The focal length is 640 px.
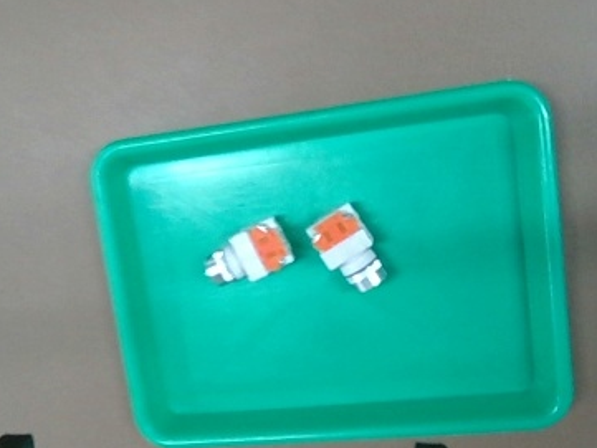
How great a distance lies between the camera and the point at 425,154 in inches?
18.87

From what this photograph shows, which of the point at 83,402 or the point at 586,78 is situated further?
the point at 83,402

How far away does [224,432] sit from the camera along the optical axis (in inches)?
20.32

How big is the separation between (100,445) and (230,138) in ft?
0.962

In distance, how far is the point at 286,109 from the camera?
48.7cm

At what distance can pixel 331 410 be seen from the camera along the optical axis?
513mm

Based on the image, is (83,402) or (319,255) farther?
(83,402)

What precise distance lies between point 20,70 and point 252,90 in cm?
19.0

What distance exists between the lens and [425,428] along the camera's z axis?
490mm

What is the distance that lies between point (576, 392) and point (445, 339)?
10.5cm

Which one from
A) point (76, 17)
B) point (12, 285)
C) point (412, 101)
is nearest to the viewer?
point (412, 101)

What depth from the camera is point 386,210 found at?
489mm

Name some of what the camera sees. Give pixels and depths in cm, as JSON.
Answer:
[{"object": "tray", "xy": [457, 329], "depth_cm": 49.6}]

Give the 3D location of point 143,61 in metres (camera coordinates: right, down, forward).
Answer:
(-0.121, -0.125, 0.493)

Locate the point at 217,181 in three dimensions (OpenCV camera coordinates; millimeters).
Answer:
(-64, -33, 500)

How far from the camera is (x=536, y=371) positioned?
0.489 metres

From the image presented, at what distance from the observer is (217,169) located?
498mm

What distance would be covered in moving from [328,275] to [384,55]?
0.557 ft
